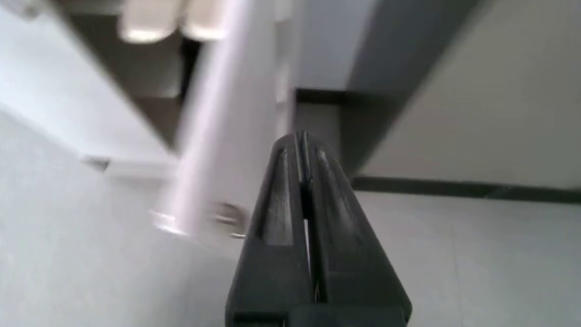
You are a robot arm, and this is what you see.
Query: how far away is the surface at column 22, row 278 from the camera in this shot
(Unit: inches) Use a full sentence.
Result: The surface at column 22, row 278 is at a depth of 36.5 inches.
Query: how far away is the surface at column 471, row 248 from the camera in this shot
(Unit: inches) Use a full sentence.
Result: The surface at column 471, row 248 is at a depth of 39.8 inches.
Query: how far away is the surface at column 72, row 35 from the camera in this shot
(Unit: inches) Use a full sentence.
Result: The surface at column 72, row 35 is at a depth of 16.4 inches.
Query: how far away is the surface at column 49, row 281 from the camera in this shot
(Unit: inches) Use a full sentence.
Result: The surface at column 49, row 281 is at a depth of 36.6 inches.
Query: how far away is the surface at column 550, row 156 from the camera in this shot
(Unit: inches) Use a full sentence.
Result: The surface at column 550, row 156 is at a depth of 28.4 inches.
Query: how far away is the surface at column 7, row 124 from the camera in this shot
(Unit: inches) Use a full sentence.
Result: The surface at column 7, row 124 is at a depth of 41.6 inches.
